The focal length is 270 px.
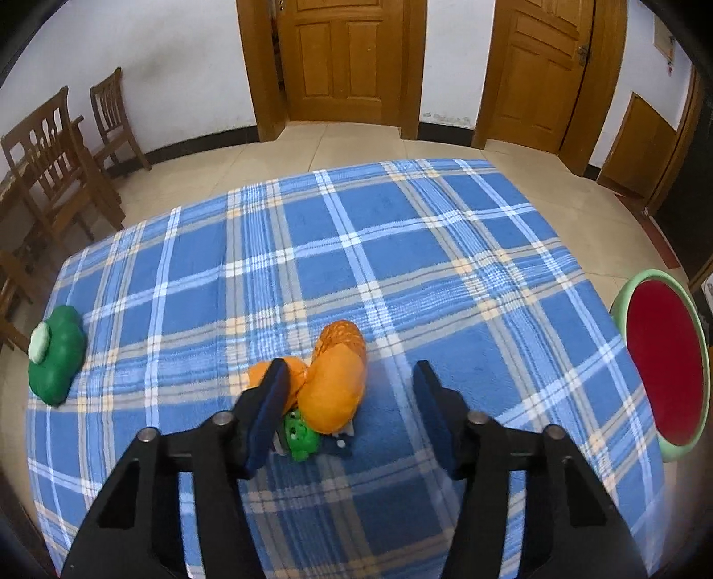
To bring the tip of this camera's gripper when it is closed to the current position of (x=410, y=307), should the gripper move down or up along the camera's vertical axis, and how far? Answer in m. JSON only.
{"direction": "up", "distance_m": 0.027}

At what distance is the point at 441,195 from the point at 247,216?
0.171m

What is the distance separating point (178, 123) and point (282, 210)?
1.917 meters

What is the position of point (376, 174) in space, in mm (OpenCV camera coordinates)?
(23, -115, 245)

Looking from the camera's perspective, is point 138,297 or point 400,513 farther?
point 138,297

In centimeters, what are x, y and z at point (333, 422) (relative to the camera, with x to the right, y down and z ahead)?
(-0.8, 5.0, 10.0)

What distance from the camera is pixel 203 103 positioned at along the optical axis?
1225mm

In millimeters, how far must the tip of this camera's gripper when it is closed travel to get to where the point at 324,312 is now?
43

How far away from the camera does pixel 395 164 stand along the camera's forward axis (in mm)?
257

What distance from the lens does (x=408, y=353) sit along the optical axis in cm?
14.6

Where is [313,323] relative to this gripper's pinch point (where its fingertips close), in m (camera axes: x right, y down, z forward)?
(-0.023, -0.018, 0.028)

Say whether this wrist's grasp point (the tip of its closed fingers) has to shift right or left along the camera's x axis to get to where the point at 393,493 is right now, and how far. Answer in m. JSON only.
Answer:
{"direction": "right", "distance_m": 0.020}

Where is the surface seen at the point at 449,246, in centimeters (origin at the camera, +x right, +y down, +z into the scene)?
(7.1, -3.5, 19.0)

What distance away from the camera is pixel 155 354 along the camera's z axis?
146 millimetres

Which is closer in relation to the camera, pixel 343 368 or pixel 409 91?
pixel 343 368

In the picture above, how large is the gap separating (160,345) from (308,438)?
0.401 ft

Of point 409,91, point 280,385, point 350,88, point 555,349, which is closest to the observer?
point 280,385

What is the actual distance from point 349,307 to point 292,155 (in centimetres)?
147.0

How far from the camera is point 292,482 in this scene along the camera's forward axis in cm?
10.9

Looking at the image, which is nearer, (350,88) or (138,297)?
(138,297)

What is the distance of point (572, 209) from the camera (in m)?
1.124

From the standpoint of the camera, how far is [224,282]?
0.178 metres

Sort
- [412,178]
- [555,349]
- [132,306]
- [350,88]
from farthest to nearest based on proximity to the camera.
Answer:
[350,88]
[412,178]
[132,306]
[555,349]

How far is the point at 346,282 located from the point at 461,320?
7.5cm

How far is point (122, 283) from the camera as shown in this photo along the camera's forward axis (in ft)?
0.597

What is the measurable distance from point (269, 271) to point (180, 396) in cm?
10.2

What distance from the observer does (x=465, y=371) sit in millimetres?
138
